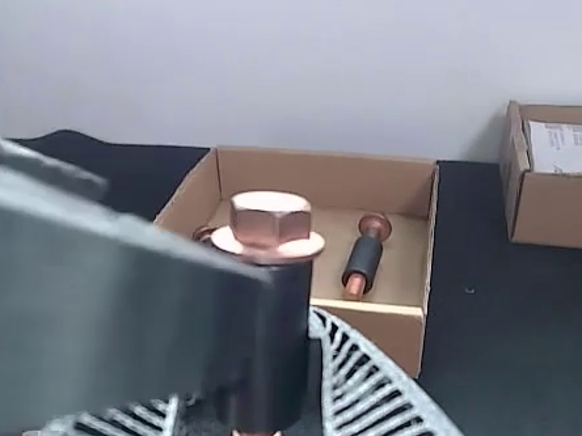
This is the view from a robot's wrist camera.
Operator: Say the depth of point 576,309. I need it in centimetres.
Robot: 32.5
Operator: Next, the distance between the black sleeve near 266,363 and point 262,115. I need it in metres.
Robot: 0.412
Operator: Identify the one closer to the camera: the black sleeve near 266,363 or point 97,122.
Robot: black sleeve near 266,363
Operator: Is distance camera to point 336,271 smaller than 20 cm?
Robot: No.
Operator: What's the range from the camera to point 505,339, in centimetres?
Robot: 31.0
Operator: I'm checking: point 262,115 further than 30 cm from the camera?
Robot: Yes.
